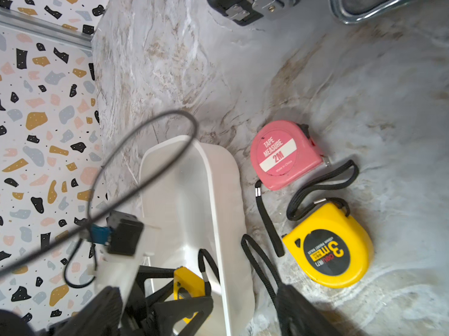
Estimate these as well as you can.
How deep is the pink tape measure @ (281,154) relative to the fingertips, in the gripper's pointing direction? 12.2 centimetres.
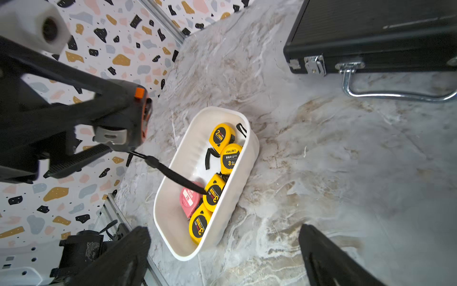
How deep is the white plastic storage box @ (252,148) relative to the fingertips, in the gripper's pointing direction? 17.3 centimetres.
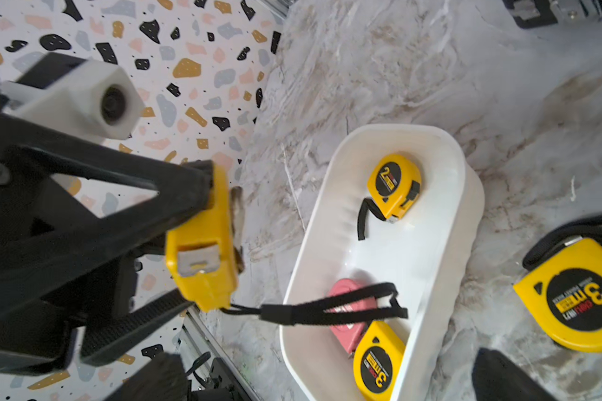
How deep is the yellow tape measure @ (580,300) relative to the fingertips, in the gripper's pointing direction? 8.0 centimetres.
